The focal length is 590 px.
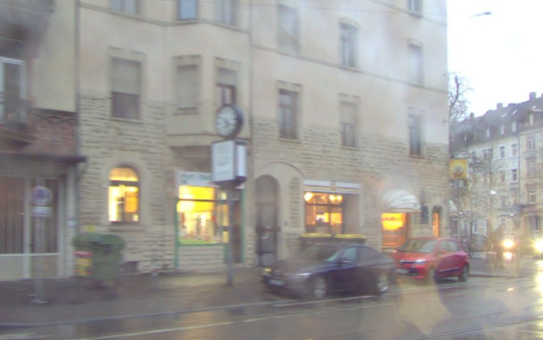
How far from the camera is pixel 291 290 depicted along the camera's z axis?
16.1 m

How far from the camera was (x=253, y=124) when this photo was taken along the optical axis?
2397 centimetres

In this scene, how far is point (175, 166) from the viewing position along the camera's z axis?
66.6ft

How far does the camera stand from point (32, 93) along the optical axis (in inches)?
701

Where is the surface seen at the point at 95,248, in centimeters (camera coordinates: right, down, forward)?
(-465, 199, 1516)

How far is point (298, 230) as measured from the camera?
24.6 m

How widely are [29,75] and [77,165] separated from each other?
9.92 ft

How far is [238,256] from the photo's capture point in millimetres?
22698

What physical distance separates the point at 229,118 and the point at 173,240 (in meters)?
5.56

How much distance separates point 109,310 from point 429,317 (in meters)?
6.18

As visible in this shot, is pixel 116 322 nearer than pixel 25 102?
Yes

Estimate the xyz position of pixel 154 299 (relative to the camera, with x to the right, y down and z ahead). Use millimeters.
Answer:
(-2725, 2880, 13512)

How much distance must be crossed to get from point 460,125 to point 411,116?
718 inches

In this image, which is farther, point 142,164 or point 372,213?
point 372,213

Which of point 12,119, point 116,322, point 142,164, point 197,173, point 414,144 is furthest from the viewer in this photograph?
point 414,144

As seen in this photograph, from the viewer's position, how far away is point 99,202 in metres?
19.0

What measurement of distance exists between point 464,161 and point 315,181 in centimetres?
1698

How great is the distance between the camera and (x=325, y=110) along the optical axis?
88.3 ft

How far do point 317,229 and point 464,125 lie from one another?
91.1 feet

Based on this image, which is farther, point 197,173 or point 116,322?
point 197,173

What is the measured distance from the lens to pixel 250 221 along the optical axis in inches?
917

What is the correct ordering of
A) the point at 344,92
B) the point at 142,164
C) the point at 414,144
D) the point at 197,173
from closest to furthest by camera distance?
the point at 142,164 < the point at 197,173 < the point at 344,92 < the point at 414,144

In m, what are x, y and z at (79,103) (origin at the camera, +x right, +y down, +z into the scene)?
(-6.24, -2.10, 18.88)
